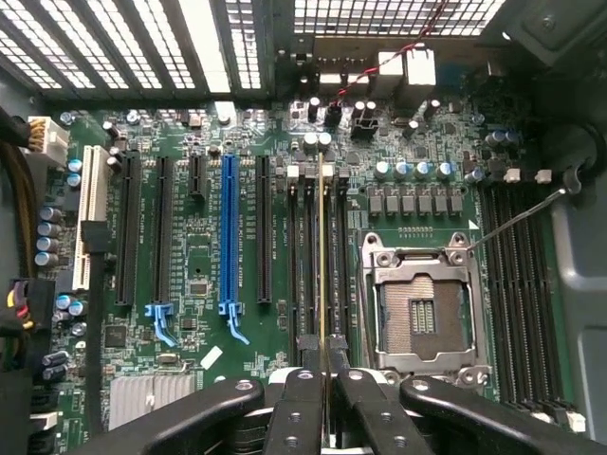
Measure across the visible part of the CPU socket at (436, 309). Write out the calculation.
Actual size ≈ 7.7 cm
Edge pixels: (361, 313), (483, 308)
Size in pixels = √((483 − 361)² + (313 − 308)²) = 122 px
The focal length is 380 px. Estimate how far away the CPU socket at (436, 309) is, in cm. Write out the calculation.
Depth = focal length × actual size / size in pixels = 380 × 7.7 / 122 = 24.0 cm
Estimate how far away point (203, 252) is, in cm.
22.8
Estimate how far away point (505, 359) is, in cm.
22.2
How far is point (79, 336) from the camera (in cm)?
21.6
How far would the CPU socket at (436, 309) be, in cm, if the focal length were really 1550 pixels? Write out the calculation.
Depth = focal length × actual size / size in pixels = 1550 × 7.7 / 122 = 97.8 cm
